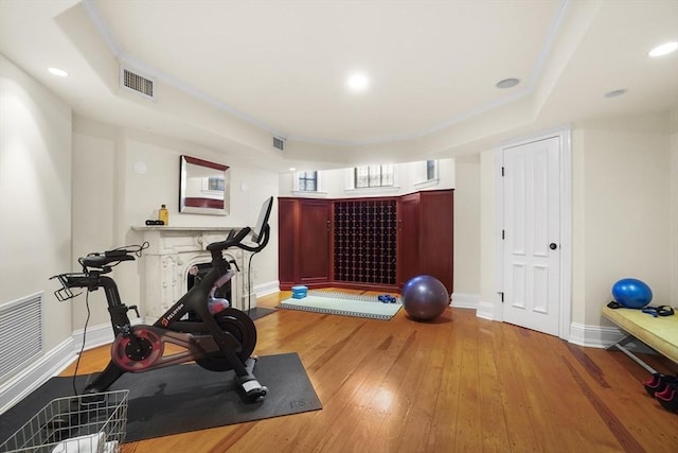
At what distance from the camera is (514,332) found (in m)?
3.46

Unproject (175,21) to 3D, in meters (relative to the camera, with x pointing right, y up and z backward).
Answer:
(-1.15, 1.44, -2.10)

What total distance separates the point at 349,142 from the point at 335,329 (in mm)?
3064

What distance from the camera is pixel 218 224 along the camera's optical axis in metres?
4.43

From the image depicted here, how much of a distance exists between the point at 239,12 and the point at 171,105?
1.46m

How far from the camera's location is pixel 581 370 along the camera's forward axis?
250 centimetres

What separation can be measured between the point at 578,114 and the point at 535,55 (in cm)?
86

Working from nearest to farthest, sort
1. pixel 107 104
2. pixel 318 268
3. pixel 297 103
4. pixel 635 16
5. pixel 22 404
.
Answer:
pixel 635 16 < pixel 22 404 < pixel 107 104 < pixel 297 103 < pixel 318 268

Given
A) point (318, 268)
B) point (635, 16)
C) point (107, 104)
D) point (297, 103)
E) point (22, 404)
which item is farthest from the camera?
point (318, 268)

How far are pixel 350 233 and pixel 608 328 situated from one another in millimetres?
4111

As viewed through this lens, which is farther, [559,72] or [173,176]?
[173,176]

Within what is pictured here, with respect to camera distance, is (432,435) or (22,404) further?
(22,404)

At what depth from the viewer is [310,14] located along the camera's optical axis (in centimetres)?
202

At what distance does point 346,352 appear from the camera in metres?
2.91

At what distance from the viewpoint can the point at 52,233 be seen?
99.3 inches

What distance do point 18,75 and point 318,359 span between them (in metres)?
3.18

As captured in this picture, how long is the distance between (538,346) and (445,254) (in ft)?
6.53

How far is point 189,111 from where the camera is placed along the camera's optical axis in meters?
3.19

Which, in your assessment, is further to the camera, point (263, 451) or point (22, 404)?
point (22, 404)

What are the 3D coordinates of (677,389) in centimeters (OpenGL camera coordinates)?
(223, -107, -196)

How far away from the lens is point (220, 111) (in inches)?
141

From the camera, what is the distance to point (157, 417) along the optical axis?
6.20 feet

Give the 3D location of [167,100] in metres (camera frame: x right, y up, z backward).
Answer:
(-1.71, 1.26, -2.98)
